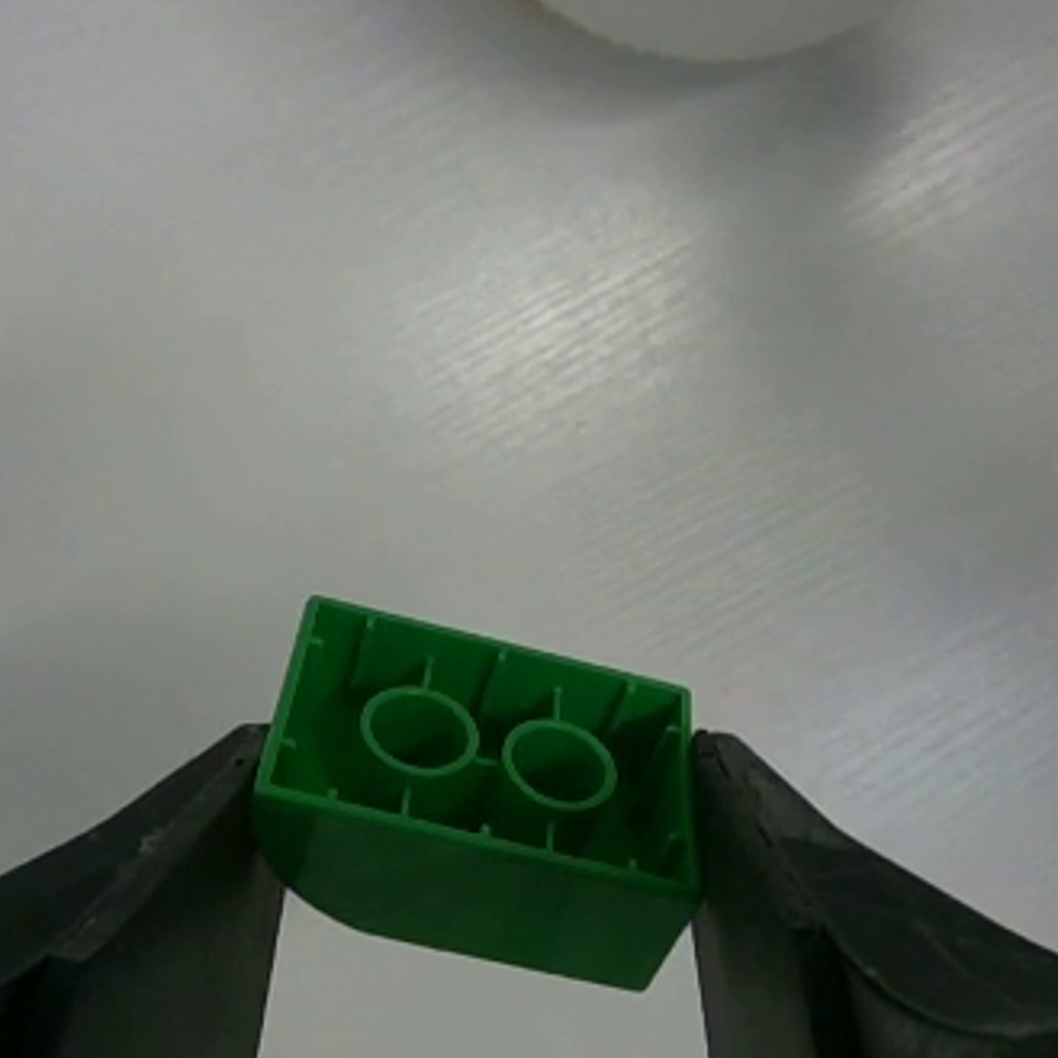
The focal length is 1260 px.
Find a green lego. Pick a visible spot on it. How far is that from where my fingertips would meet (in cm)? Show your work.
Where the fingertips would meet: at (480, 757), depth ≈ 14.9 cm
Green lego: at (474, 795), depth ≈ 13.4 cm
Ahead = object depth - fingertip depth = 13.4 - 14.9 = -1.5 cm
Right of the fingertips ≈ 0.0 cm
Down from the fingertips ≈ 0.2 cm
Distance = √(ahead² + right² + down²) = √((-1.5)² + 0.0² + 0.2²) = 1.5 cm
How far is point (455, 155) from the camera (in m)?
0.31
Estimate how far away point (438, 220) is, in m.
0.31
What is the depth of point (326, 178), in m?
0.30
